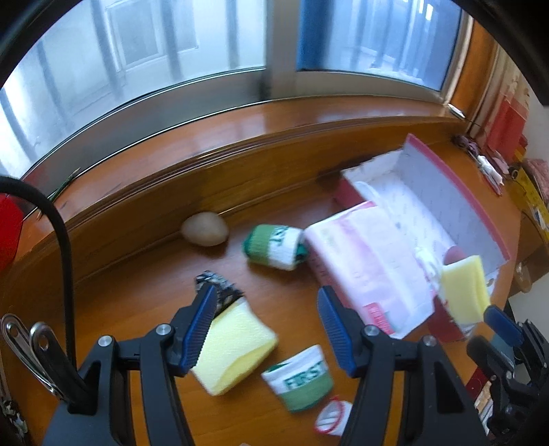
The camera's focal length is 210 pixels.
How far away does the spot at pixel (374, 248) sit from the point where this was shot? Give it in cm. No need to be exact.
18 cm
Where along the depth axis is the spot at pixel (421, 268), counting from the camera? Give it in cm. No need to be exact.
17 cm
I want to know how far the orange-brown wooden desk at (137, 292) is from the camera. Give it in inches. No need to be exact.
9 in
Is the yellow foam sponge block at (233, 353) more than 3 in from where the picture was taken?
Yes
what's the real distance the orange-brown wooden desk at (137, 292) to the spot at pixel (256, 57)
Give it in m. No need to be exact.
0.45 m
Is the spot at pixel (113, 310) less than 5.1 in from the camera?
No
